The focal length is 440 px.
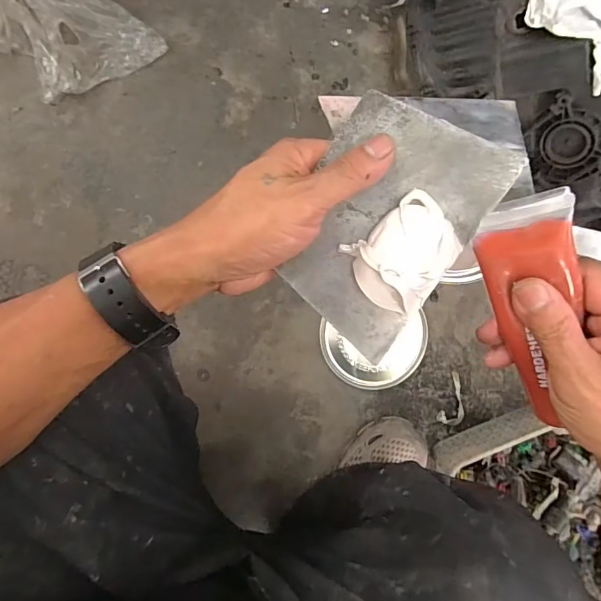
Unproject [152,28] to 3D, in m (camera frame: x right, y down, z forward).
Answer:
(-0.204, -0.375, 0.585)

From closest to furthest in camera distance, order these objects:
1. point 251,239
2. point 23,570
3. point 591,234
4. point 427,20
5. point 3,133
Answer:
point 251,239 → point 23,570 → point 591,234 → point 427,20 → point 3,133

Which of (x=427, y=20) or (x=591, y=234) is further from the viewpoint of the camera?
(x=427, y=20)

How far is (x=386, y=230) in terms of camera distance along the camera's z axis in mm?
243

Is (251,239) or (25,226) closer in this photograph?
(251,239)

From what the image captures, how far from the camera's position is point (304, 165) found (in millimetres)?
236

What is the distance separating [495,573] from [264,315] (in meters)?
0.433

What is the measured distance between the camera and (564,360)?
23.6 centimetres

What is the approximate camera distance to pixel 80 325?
0.713 ft

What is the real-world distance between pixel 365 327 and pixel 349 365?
1.238 feet

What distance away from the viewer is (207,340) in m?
0.627

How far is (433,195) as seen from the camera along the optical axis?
247 mm

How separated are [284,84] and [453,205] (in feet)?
1.496

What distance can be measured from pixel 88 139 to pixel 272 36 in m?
0.298

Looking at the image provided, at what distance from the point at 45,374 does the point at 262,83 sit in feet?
1.727

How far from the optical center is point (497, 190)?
0.245 m

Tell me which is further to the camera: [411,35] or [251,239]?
[411,35]

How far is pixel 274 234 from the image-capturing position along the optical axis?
0.220m

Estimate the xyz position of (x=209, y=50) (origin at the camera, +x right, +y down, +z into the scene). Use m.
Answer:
(-0.129, -0.355, 0.602)

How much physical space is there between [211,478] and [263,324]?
224 mm

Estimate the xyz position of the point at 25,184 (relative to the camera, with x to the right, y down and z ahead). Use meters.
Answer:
(-0.372, -0.158, 0.589)

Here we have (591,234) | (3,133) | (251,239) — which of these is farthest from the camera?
(3,133)

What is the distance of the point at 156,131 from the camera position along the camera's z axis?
23.65 inches
